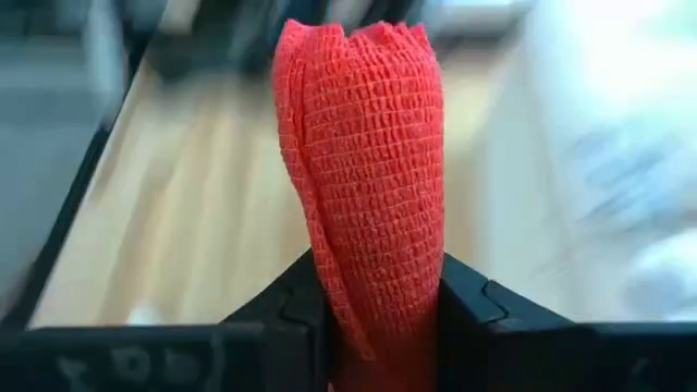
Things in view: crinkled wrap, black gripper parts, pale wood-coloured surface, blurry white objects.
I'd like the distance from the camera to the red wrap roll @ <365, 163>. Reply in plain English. Measured from the camera, the red wrap roll @ <365, 163> is 0.07 m away.
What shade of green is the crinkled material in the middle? It isn't green; it's red.
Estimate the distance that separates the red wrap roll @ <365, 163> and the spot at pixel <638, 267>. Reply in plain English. In the real scene, the red wrap roll @ <365, 163> and the spot at pixel <638, 267> are separated by 0.38 m, point to point.
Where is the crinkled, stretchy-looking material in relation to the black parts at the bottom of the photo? Between them, sticking up
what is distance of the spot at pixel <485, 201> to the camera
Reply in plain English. The spot at pixel <485, 201> appears at a camera distance of 0.39 m.
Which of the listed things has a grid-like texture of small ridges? Wrap
